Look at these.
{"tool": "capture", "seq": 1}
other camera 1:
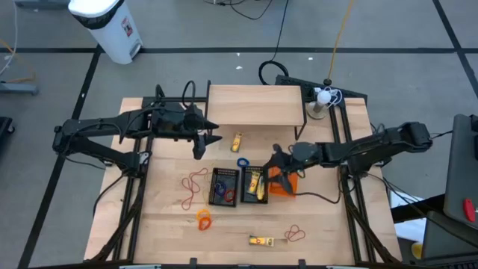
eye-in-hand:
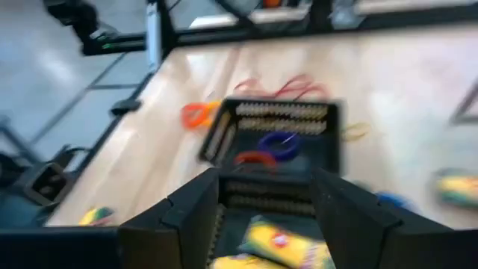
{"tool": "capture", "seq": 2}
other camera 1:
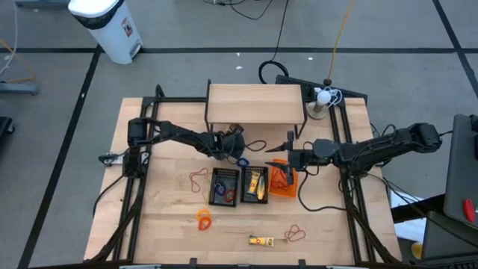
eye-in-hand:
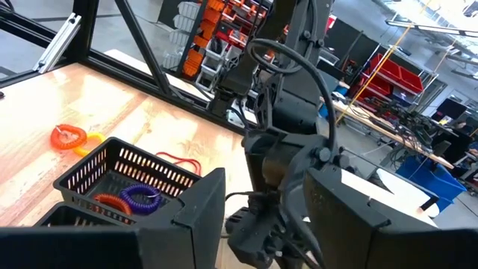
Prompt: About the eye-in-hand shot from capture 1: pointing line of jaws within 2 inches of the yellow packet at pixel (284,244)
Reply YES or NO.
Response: NO

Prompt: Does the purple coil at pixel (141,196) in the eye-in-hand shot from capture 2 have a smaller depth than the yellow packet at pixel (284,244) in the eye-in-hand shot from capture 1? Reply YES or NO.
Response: NO

